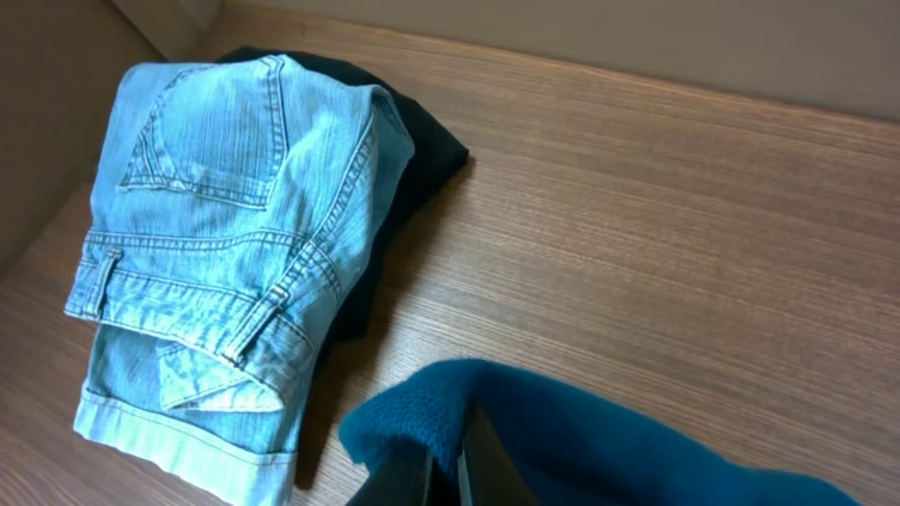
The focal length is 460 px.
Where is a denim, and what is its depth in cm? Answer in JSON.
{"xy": [258, 152], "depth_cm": 31.9}
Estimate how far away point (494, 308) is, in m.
0.34
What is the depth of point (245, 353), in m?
0.26
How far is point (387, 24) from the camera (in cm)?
48.2
